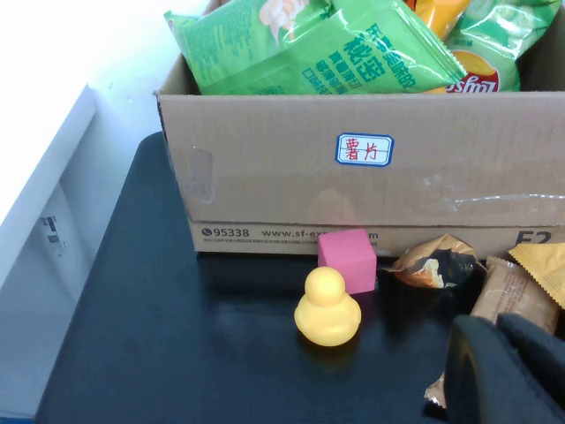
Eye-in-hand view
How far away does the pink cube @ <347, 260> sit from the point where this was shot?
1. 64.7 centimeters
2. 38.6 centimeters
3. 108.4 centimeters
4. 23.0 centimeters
2.

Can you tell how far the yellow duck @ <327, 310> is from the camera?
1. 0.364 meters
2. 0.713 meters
1.

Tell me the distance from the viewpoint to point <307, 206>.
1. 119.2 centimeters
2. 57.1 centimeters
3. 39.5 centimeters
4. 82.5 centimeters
3.

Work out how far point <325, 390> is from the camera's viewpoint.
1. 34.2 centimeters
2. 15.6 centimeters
1.

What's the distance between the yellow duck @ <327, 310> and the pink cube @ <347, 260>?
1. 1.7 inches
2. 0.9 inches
1.

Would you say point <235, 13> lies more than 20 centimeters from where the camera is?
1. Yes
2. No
1.

